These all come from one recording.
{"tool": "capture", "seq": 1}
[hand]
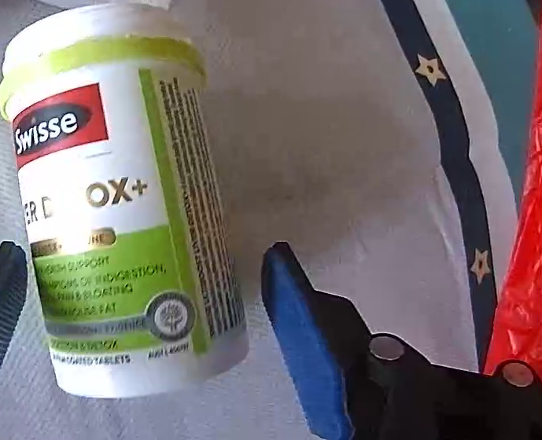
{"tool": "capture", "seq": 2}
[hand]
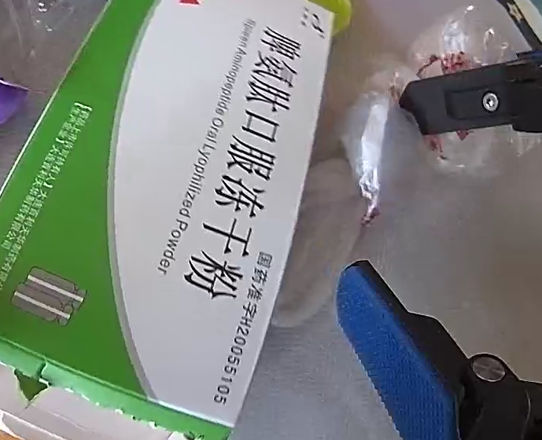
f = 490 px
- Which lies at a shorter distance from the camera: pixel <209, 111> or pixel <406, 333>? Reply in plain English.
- Pixel <406, 333>.
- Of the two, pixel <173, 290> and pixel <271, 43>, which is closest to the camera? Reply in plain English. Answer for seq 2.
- Pixel <173, 290>, I think.
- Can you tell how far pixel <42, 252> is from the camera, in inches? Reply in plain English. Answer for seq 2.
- Pixel <42, 252> sits about 3.9 inches away.
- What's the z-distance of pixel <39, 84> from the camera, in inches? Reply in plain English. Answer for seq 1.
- That's 3.7 inches.
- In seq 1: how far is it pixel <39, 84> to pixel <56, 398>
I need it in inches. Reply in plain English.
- Roughly 3.7 inches.
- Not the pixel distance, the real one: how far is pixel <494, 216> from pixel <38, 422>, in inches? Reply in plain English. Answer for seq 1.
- Around 8.0 inches.
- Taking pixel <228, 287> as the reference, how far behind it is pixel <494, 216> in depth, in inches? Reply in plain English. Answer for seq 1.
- 4.0 inches farther.
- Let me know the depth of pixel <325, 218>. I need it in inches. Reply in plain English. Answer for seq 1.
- Somewhere near 6.8 inches.
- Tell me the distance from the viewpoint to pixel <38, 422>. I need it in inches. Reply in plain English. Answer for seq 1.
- Roughly 4.9 inches.
